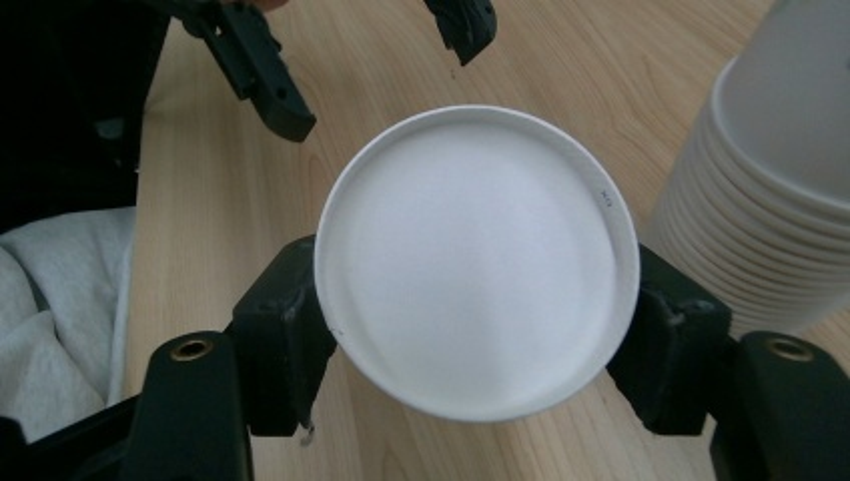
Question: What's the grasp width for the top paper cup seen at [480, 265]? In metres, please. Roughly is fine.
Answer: Roughly 0.06 m

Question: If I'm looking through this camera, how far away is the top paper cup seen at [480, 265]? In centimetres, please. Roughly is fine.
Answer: Roughly 8 cm

